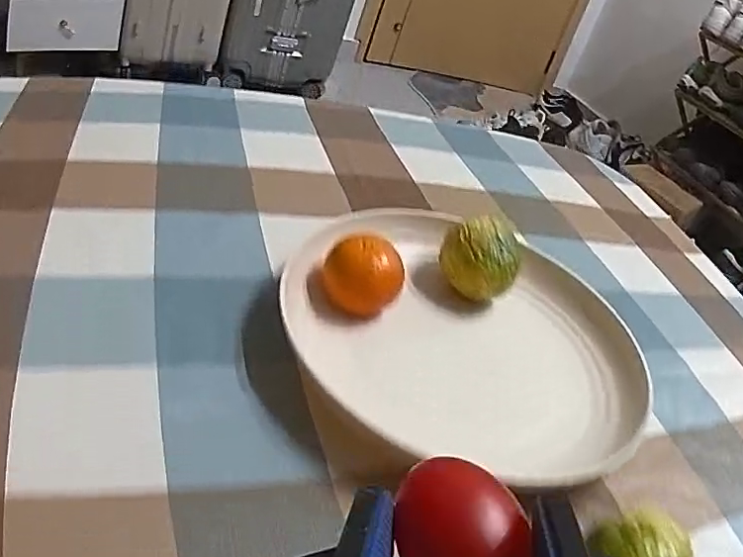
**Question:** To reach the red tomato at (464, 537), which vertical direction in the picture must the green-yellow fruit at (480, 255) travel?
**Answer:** Down.

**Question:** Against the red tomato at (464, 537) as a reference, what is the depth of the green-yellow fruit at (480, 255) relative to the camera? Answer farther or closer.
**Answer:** Farther.

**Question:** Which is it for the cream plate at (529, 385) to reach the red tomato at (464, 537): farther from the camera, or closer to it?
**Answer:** Closer.

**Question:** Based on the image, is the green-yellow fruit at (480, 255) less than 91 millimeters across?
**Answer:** Yes.

